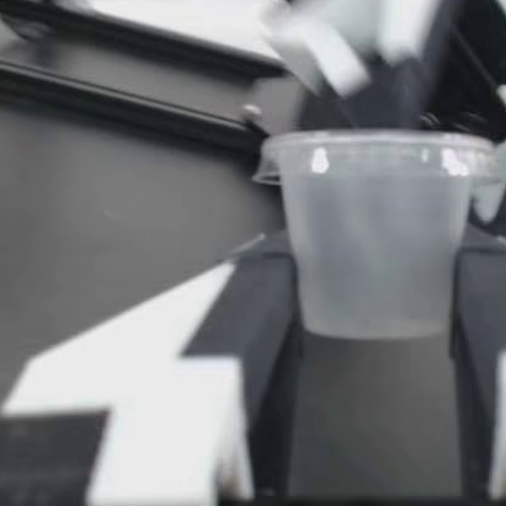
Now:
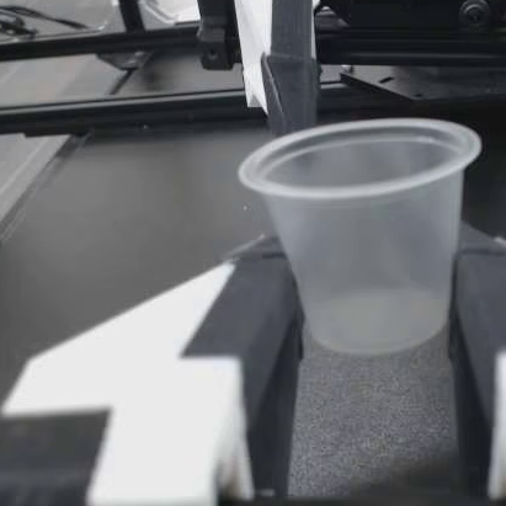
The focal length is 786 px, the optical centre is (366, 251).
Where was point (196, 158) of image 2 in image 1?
[78, 150]
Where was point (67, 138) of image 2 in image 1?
out of view
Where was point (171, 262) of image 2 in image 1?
[28, 249]
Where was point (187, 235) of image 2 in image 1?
[52, 226]
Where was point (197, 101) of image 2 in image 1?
[94, 95]
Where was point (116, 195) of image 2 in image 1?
out of view
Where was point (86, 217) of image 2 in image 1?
out of view
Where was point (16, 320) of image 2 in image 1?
out of view
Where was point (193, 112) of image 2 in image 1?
[87, 104]
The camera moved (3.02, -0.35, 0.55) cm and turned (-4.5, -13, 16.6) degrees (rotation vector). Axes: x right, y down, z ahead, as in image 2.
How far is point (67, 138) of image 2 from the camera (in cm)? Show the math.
Match in image 1: out of view, so can't triangulate
Depth by eye ≈ 63.3 cm
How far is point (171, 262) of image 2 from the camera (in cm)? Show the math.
Match in image 1: (28, 249)
Lens distortion: small
With the camera's turn undone = (28, 249) rotated by (4.5, 13, -16.6) degrees = (225, 256)
Parallax in x = 225 - 171 = 54 px
Pixels from centre = 225 - 366 = -141 px
Depth = (focal length * move right - pixels from centre * move ahead) / parallax = (786 * 3.02 - (-141) * 0.55) / 54 = (2373.72 - (-77.55)) / 54 = 2451.27 / 54 = 45.4 cm
